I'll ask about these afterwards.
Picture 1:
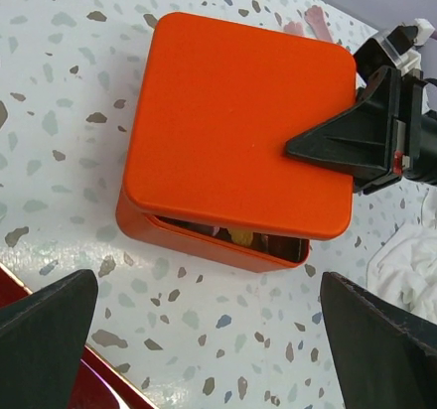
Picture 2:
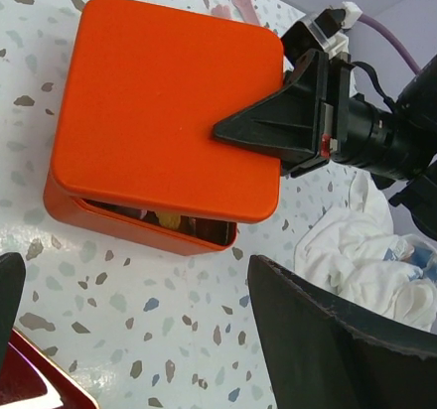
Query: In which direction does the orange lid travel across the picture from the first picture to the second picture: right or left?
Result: left
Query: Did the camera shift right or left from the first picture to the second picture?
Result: right
